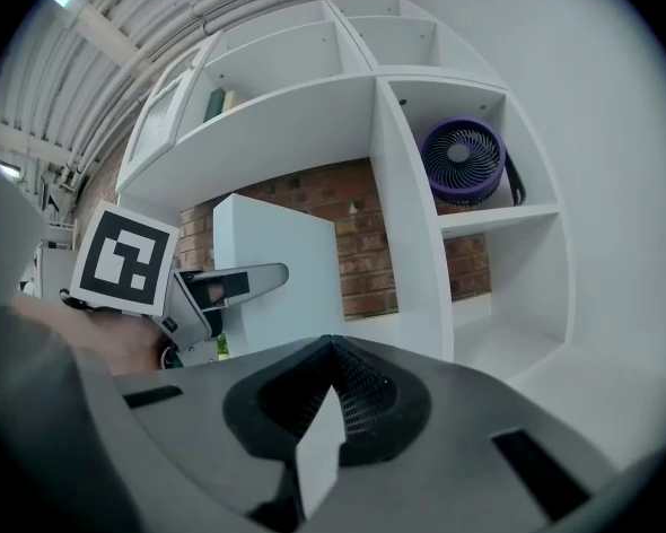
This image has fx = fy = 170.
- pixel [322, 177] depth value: 20.0 inches
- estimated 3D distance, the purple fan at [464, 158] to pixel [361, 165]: 13.6 inches
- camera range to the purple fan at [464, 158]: 8.0 inches
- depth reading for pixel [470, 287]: 18.2 inches
